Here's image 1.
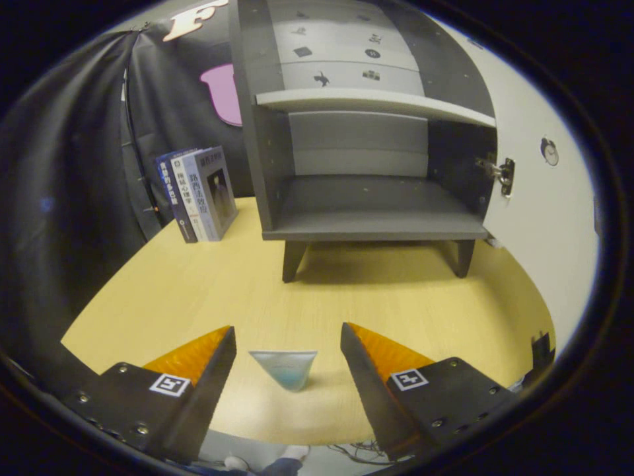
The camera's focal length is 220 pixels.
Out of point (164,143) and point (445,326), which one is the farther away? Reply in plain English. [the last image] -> Point (164,143), by depth.
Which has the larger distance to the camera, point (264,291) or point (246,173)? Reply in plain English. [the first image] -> Point (246,173) is farther.
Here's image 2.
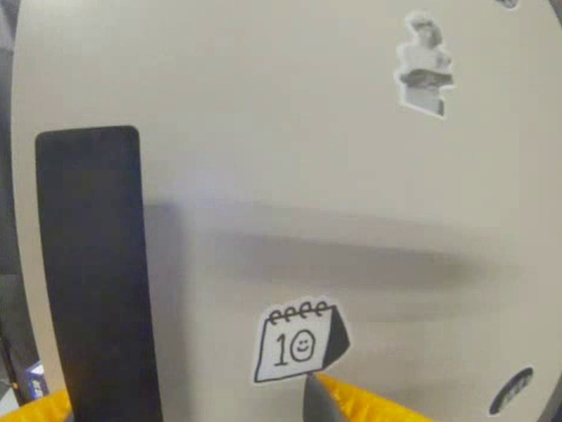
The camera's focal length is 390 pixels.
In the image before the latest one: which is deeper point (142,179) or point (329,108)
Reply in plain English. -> Farther: point (142,179)
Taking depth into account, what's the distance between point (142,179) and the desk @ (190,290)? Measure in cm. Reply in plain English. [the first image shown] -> My estimate is 60.7 centimetres.
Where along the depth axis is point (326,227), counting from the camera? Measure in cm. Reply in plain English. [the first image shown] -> Looks like 30.9 centimetres.
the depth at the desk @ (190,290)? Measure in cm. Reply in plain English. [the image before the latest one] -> Estimated at 35.5 centimetres.
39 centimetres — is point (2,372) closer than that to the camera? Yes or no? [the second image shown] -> no
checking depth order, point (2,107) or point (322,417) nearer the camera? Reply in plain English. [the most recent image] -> Point (322,417) is nearer the lens.
